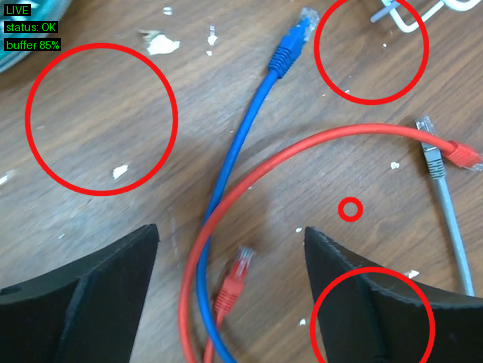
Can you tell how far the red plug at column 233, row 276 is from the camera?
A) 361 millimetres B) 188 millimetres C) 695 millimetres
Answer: B
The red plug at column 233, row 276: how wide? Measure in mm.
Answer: 13 millimetres
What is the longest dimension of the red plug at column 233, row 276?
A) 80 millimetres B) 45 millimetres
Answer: B
